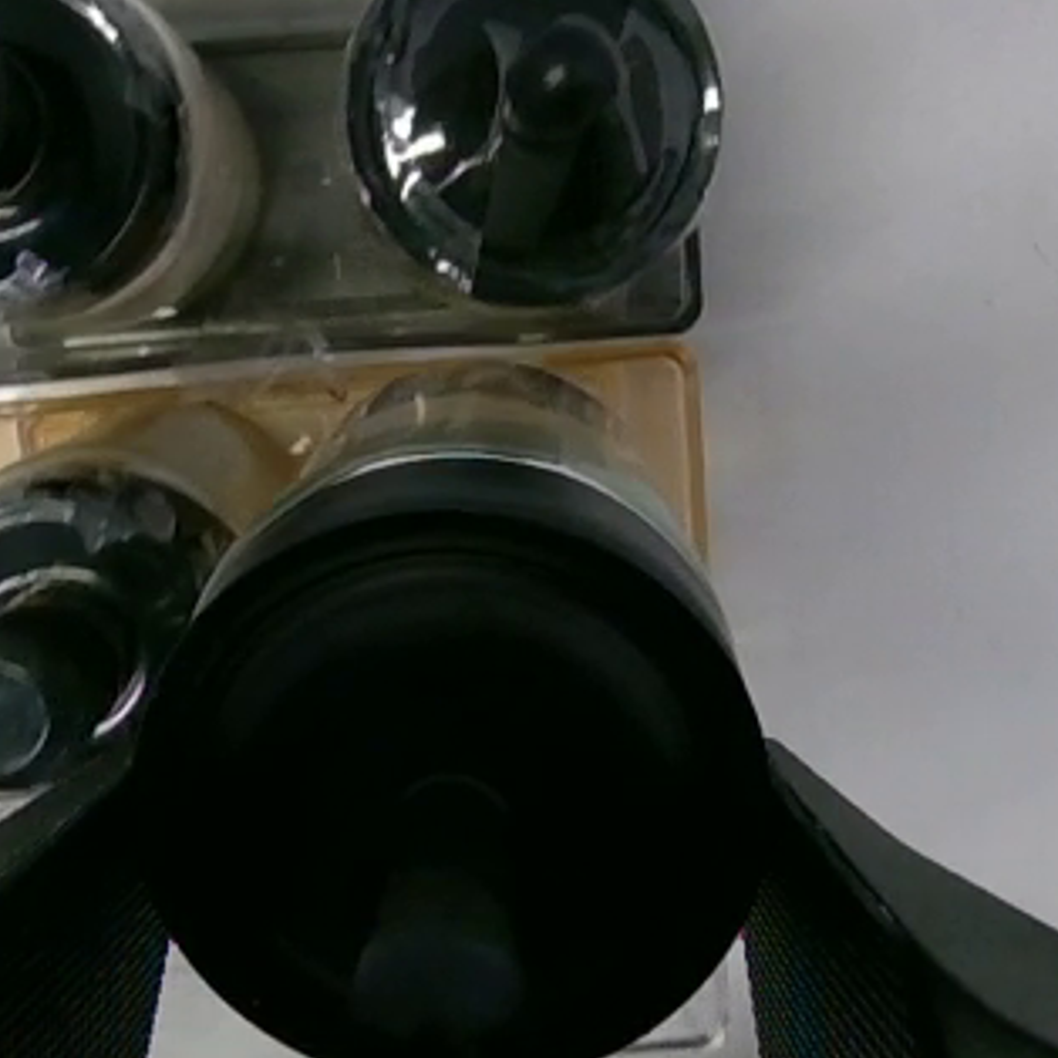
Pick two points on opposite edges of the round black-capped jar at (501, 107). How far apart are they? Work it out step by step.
True span ~ 5.8 cm
Edges: (348, 107), (719, 107)
Apparent span = 719 - 348 = 371 px
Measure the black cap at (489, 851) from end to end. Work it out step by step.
True span ~ 6.3 cm
Edges: (291, 508), (607, 1053)
Apparent span = sqrt((607 - 291)**2 + (1053 - 508)**2) = 630 px
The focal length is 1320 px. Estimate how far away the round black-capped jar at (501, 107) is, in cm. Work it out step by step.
Distance = focal length * true span / apparent span = 1320 * 5.8 / 371 = 20.6 cm
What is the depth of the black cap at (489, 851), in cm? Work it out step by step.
Distance = focal length * true span / apparent span = 1320 * 6.3 / 630 = 13.2 cm
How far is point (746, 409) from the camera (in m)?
0.328
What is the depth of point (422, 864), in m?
0.112
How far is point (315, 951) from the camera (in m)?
0.130
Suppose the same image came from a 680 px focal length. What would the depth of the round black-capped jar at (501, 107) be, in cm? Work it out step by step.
Distance = focal length * true span / apparent span = 680 * 5.8 / 371 = 10.6 cm
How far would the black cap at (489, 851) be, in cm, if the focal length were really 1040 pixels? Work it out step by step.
Distance = focal length * true span / apparent span = 1040 * 6.3 / 630 = 10.4 cm
